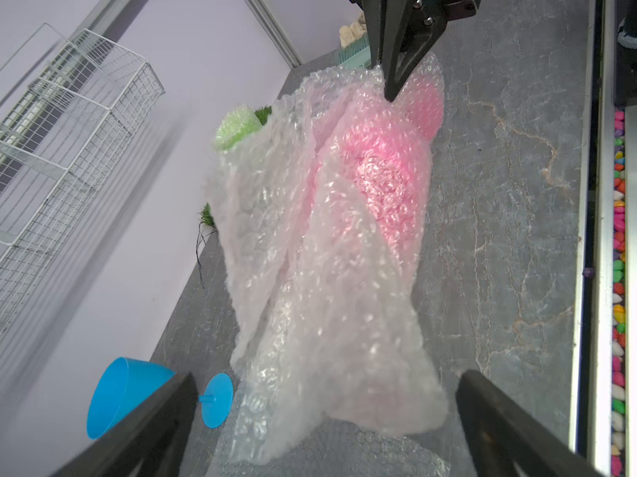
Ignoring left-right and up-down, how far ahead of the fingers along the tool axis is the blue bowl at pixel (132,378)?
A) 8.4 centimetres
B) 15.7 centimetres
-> B) 15.7 centimetres
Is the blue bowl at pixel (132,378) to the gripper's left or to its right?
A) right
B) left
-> B) left
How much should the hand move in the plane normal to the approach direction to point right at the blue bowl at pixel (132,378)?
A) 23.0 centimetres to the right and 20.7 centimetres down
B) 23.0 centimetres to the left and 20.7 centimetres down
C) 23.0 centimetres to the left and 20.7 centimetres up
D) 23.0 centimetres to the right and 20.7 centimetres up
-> B) 23.0 centimetres to the left and 20.7 centimetres down
